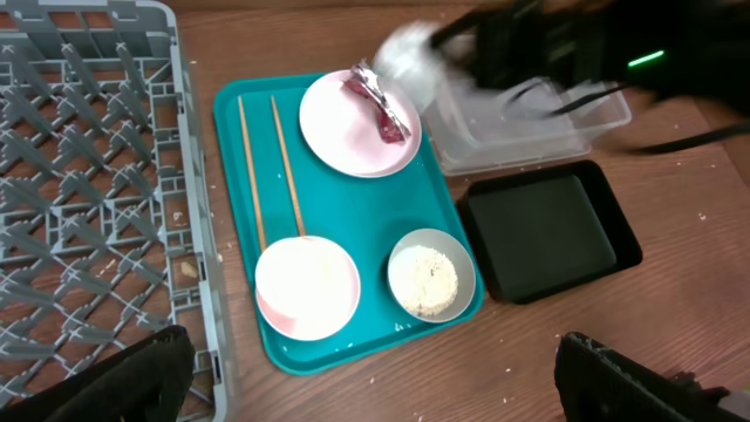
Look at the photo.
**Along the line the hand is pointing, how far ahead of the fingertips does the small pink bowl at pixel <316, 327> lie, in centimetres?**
Around 25.8cm

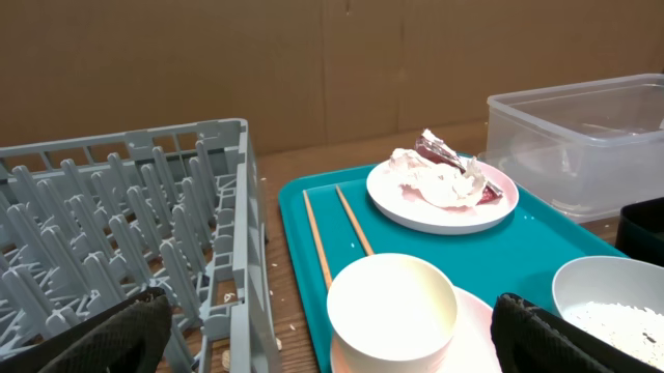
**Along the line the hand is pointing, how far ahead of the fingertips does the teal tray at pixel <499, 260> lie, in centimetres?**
Around 20.2cm

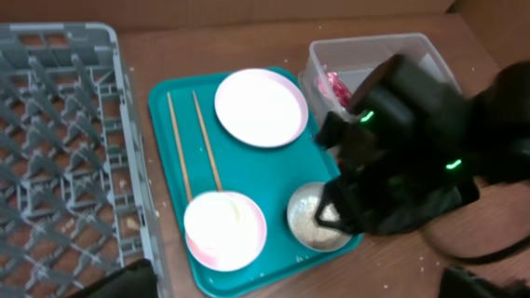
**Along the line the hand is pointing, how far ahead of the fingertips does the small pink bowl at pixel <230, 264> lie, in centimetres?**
Around 26.2cm

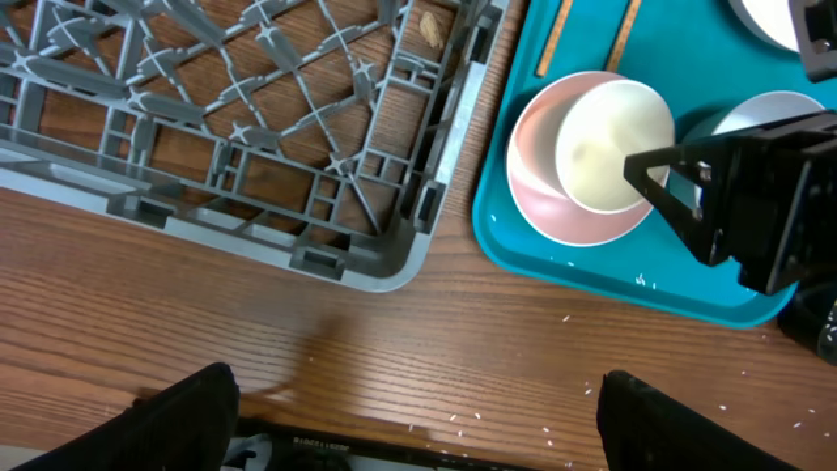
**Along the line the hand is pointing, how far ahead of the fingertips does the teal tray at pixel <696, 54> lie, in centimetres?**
Around 29.6cm

